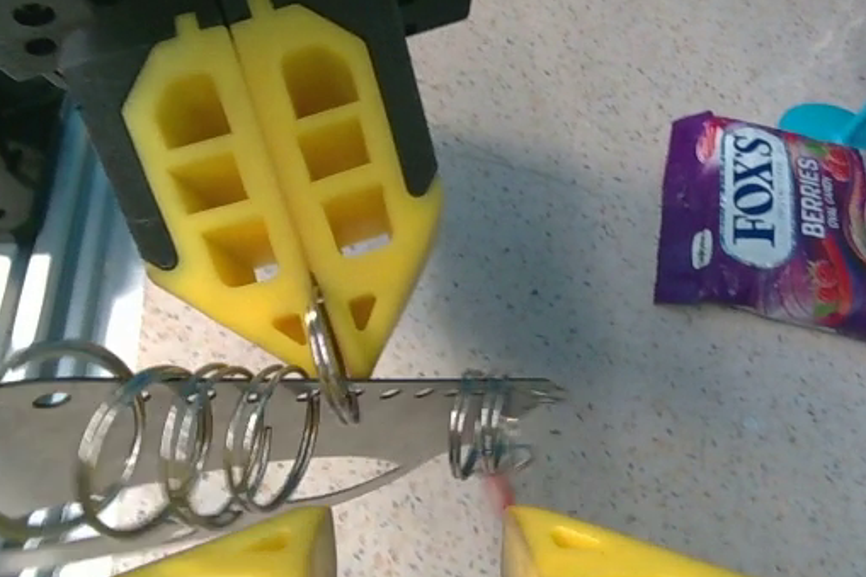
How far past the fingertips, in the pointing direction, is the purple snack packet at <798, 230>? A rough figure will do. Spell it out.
ten inches
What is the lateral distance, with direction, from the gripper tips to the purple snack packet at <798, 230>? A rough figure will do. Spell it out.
eight inches to the right
